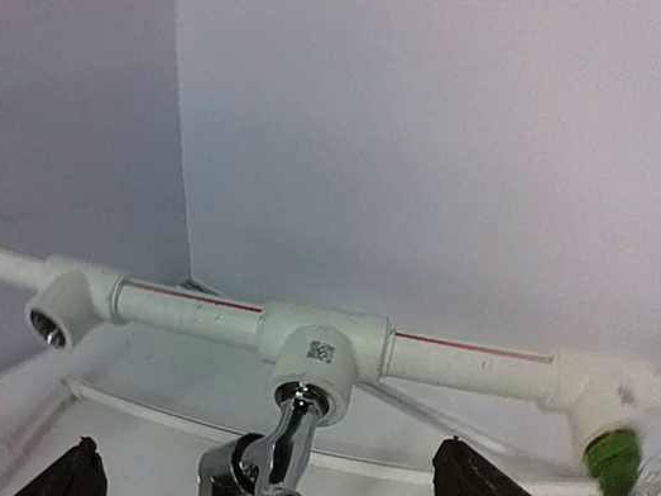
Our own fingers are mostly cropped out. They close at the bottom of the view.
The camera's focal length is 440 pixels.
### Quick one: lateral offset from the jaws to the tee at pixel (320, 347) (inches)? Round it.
right: 1

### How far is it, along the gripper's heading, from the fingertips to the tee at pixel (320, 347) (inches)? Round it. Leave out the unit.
4

